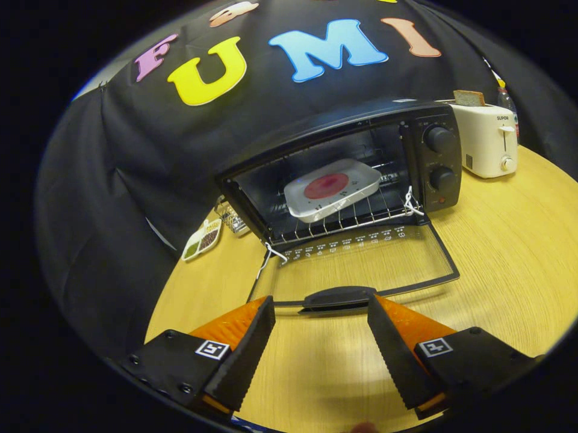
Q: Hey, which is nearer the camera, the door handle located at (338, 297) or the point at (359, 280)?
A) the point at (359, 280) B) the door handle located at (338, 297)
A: B
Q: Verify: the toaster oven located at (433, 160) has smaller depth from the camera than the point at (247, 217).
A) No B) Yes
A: B
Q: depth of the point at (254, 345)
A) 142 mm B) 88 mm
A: B
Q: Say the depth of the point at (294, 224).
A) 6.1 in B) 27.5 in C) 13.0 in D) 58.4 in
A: C
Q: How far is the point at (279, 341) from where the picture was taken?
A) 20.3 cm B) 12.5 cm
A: A
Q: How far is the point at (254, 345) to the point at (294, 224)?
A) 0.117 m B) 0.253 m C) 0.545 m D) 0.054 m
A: B
